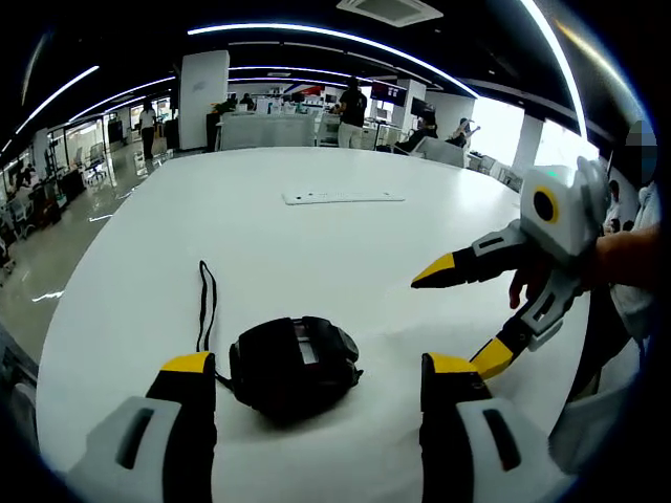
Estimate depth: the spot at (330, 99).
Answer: 5112 mm.
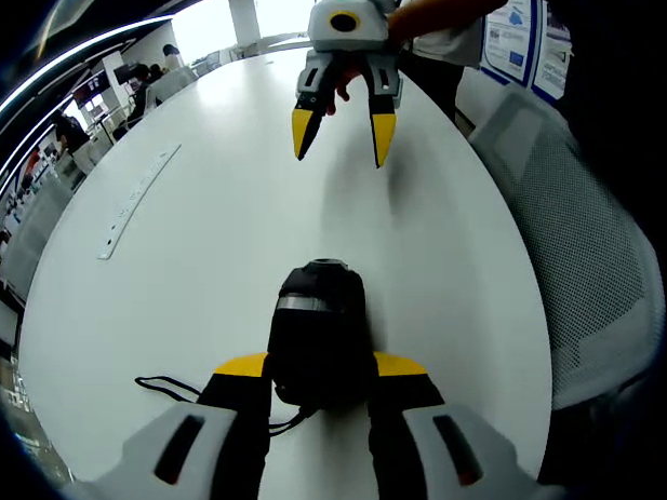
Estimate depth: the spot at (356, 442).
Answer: 121 mm.
